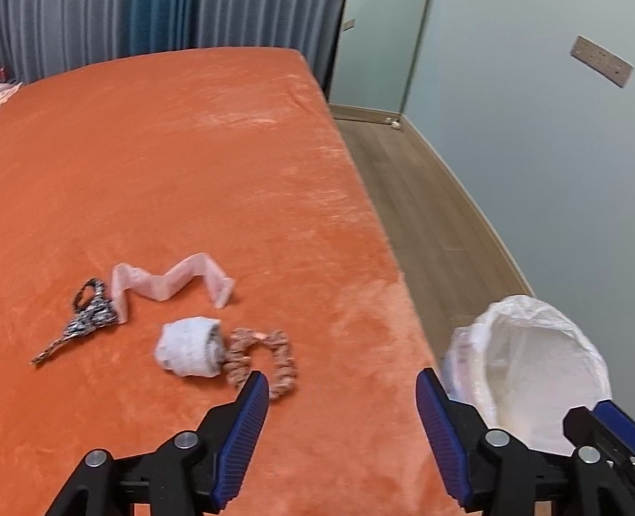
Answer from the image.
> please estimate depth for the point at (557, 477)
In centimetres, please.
5.3 centimetres
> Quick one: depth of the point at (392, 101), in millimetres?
1955 millimetres
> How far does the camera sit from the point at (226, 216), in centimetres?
43.8 centimetres
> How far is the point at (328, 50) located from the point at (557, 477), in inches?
80.8 inches
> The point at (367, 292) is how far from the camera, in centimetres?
38.2 centimetres
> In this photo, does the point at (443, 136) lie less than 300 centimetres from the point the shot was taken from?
yep
